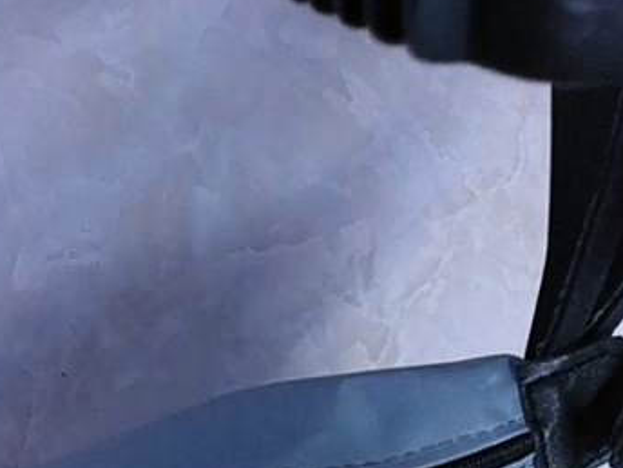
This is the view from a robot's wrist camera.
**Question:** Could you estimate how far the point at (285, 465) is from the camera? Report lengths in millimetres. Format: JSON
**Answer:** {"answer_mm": 102}

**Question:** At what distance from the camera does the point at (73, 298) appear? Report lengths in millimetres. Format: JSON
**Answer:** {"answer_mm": 200}

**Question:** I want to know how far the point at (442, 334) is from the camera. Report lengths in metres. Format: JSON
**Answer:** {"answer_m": 0.239}

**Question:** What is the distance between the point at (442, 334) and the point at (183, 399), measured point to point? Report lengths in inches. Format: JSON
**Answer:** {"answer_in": 3.9}

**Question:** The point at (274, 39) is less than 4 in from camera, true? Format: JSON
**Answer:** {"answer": false}

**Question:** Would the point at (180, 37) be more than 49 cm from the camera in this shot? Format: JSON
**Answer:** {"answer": false}

